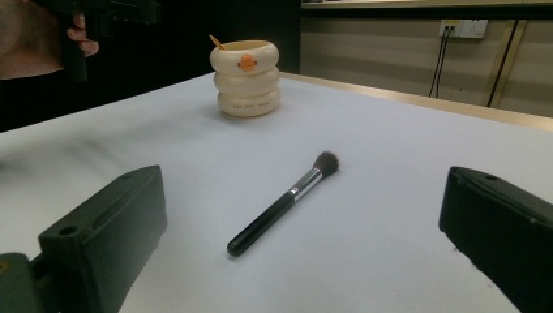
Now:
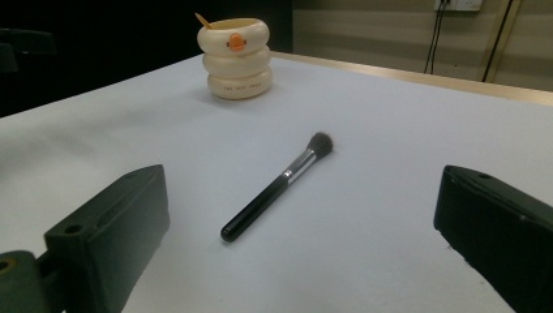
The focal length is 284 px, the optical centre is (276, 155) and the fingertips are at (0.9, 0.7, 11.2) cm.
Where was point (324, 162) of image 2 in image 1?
[330, 180]
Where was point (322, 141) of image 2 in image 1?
[328, 160]
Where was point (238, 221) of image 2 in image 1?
[244, 235]
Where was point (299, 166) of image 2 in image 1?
[306, 184]
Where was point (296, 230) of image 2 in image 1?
[302, 246]
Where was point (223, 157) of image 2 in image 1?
[231, 173]
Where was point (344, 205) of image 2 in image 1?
[350, 223]
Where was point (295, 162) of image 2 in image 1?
[301, 180]
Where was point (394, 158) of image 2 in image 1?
[399, 178]
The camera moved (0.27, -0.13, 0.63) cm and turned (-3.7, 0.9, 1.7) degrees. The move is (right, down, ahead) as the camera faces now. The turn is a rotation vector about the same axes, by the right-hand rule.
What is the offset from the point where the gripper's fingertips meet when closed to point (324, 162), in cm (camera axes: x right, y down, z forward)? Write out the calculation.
In image 1: (330, 180)
Lens distortion: small
Corrected for the turn = (330, 180) rotated by (3.7, -0.9, -1.7) degrees = (326, 160)
Shift in x = 326 - 324 = 2 px, too small to triangulate
Depth by eye ≈ 27.7 cm
Right of the camera = (x - centre x) * depth / focal length = (324 - 276) * 27.7 / 284 = 4.7 cm
Down from the camera = (y - centre y) * depth / focal length = (162 - 155) * 27.7 / 284 = 0.7 cm
Offset = (right, down, depth) - fingertips = (4.7, 0.7, 27.7) - (0.9, 0.7, 11.2) = (3.8, 0.0, 16.5) cm
Between the fingers? no
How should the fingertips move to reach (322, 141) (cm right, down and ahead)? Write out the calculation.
In image 1: (328, 160)
Lens distortion: small
Corrected for the turn = (328, 160) rotated by (3.7, -0.9, -1.7) degrees = (323, 140)
Shift in x = 323 - 322 = 1 px, too small to triangulate
Depth by eye ≈ 28.0 cm
Right of the camera = (x - centre x) * depth / focal length = (322 - 276) * 28.0 / 284 = 4.5 cm
Down from the camera = (y - centre y) * depth / focal length = (141 - 155) * 28.0 / 284 = -1.4 cm
Offset = (right, down, depth) - fingertips = (4.5, -1.4, 28.0) - (0.9, 0.7, 11.2) = (3.6, -2.1, 16.8) cm
Between the fingers? no
